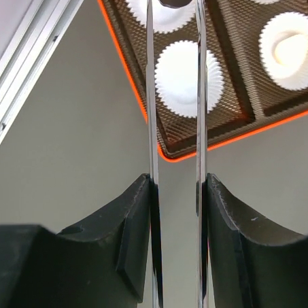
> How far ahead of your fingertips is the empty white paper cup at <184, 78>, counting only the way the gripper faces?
approximately 5.7 inches
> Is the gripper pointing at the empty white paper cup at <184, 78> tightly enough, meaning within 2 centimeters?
no
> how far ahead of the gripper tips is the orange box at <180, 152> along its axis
approximately 3.3 inches
